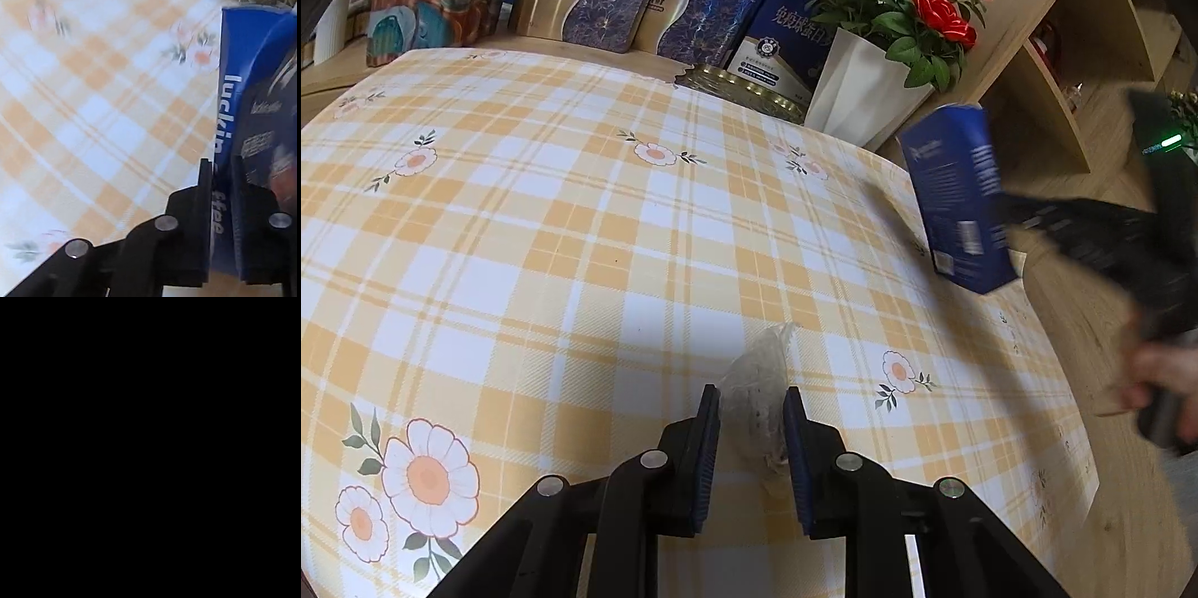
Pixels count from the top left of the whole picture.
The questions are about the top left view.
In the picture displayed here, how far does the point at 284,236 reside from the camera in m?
0.069

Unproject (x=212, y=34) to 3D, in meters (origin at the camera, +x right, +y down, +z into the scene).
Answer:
(0.070, -0.128, 0.300)

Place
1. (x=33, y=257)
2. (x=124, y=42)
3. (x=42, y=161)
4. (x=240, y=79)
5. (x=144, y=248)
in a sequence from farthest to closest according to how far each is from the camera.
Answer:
(x=124, y=42) → (x=42, y=161) → (x=33, y=257) → (x=240, y=79) → (x=144, y=248)

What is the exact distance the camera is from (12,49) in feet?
0.793

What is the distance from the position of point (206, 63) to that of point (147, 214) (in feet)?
0.542

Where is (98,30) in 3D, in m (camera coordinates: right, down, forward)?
(-0.055, -0.115, 0.270)

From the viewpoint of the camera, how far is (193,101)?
0.262 m

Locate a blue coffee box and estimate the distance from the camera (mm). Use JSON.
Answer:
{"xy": [260, 88], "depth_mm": 112}

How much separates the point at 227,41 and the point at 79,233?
0.166 metres

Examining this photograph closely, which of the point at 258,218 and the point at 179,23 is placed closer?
the point at 258,218

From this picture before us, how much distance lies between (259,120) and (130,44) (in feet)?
0.615

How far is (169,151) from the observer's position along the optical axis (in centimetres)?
23.9

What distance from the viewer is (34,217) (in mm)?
199

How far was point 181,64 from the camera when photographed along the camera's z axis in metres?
0.275

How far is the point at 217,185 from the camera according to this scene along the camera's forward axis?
0.119 meters

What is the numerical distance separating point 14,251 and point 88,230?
0.201 feet

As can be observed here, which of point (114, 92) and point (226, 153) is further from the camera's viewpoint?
point (114, 92)

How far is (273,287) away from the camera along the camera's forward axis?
20.9 cm
